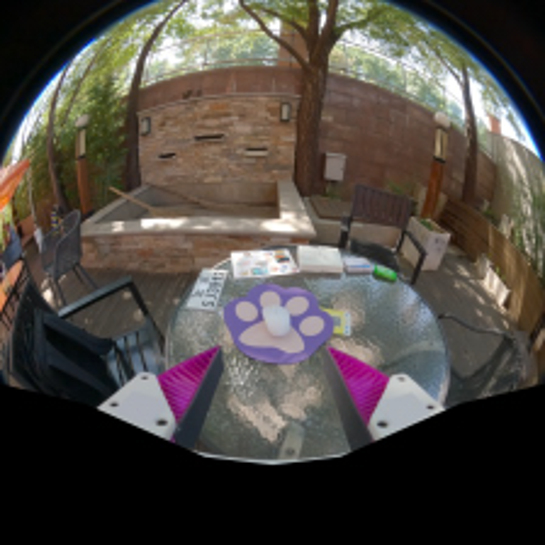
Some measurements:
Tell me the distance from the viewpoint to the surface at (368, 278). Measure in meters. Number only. 0.68
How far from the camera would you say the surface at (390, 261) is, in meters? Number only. 1.37
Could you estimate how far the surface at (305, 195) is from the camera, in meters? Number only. 3.06
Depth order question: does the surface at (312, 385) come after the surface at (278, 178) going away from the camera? no
